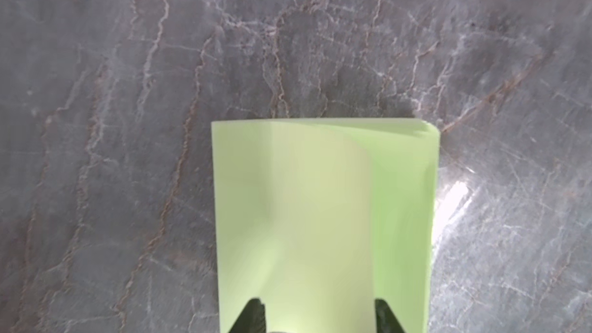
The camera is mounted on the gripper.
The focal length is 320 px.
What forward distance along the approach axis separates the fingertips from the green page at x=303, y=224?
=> 1.3 in
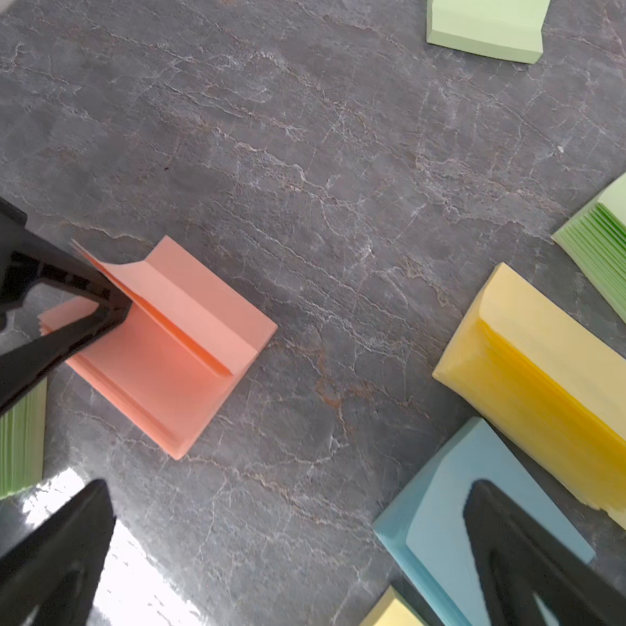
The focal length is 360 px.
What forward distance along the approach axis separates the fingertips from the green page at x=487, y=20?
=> 9.5 in
